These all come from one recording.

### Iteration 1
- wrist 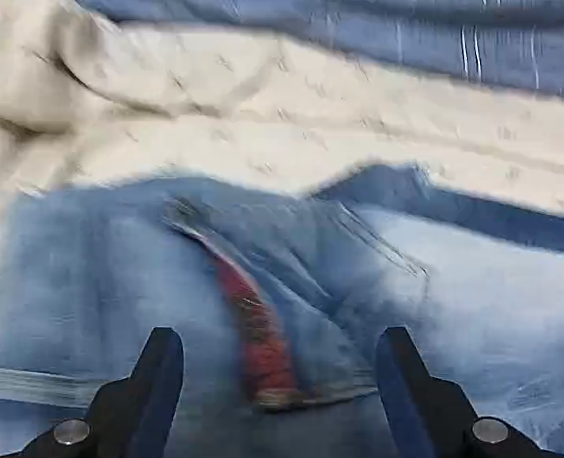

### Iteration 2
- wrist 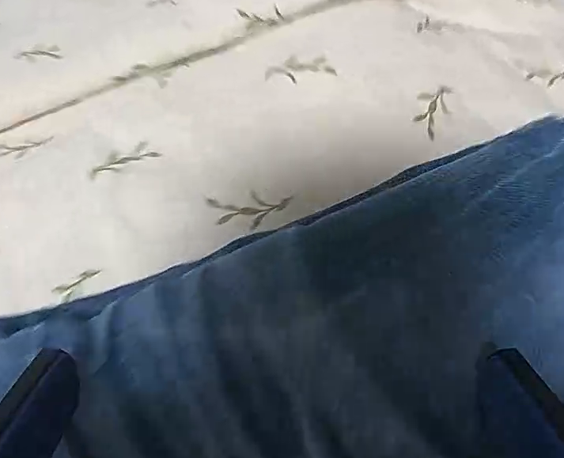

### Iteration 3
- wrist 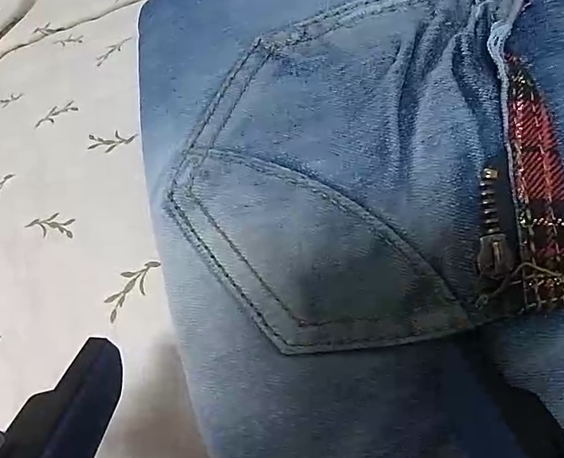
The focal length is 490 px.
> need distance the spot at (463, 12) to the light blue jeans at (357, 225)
82 mm
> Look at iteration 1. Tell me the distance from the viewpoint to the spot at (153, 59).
366 mm
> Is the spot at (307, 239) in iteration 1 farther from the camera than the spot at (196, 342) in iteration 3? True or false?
true
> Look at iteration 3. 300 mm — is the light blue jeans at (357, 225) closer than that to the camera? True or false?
true
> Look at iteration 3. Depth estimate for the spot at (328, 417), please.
103 mm
